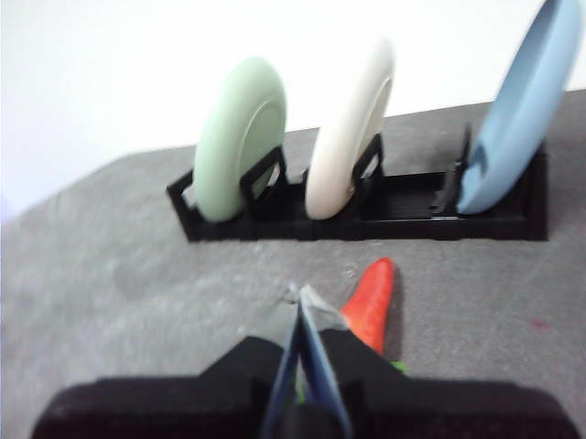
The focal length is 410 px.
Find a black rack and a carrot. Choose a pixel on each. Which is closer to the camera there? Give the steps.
Black rack: pixel (412, 206), depth ≈ 45.7 cm
Carrot: pixel (364, 310), depth ≈ 29.3 cm
Comparison: 29.3 < 45.7
Answer: carrot
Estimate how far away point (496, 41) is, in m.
0.66
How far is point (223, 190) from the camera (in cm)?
45.0
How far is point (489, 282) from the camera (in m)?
0.33
